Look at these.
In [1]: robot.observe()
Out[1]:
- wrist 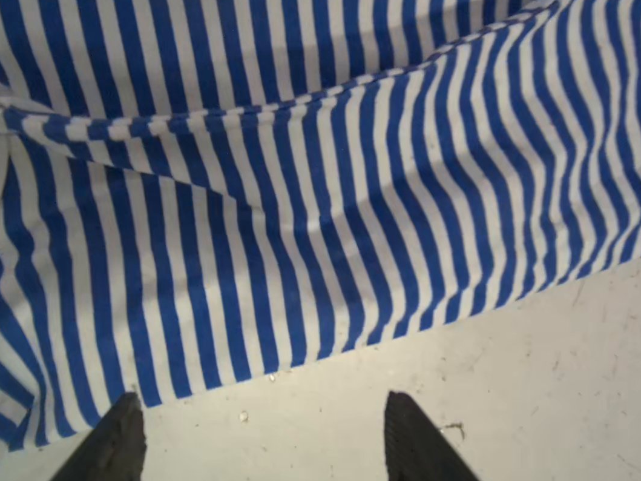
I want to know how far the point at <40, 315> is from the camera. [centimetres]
12.2 centimetres
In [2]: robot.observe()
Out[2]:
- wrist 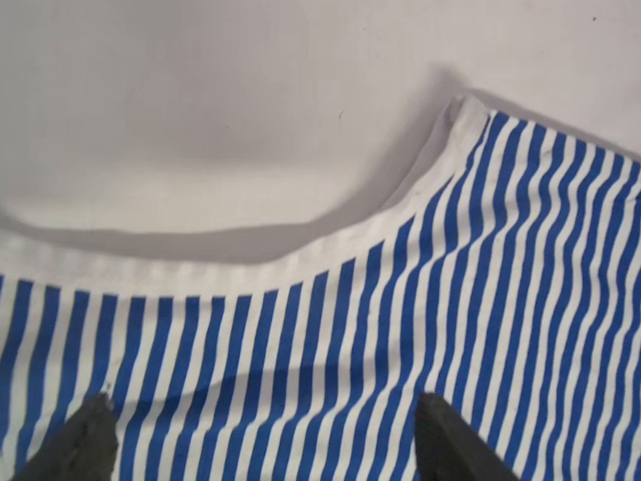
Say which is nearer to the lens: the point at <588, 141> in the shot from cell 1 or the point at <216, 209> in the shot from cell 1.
The point at <216, 209> in the shot from cell 1
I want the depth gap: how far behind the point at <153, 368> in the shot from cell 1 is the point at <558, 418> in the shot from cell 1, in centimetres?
6.4 centimetres
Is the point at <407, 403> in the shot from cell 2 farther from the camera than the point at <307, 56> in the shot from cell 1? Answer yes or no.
Yes
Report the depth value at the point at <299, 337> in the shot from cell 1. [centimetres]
14.6 centimetres
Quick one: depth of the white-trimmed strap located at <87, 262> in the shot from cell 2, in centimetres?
13.6 centimetres
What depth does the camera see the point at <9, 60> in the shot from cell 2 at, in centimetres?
11.9 centimetres
